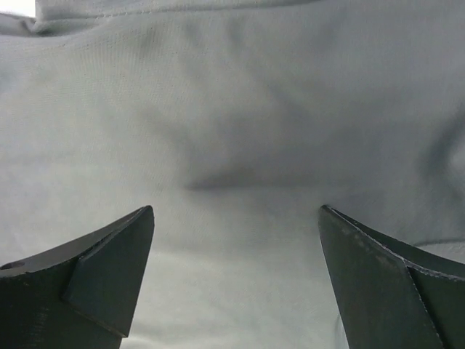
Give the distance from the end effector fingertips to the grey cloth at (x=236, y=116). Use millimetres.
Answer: 49 millimetres.
